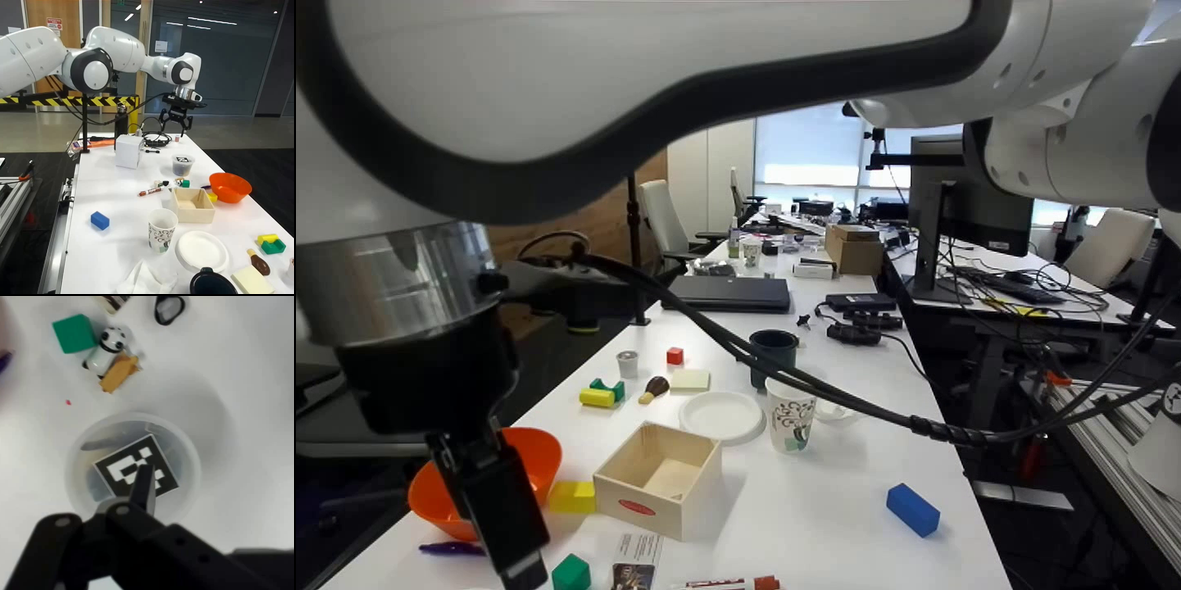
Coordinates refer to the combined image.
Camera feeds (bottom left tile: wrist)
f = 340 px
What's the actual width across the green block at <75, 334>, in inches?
roughly 1.3 in

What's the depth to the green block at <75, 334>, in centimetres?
It's about 31.5 cm away.

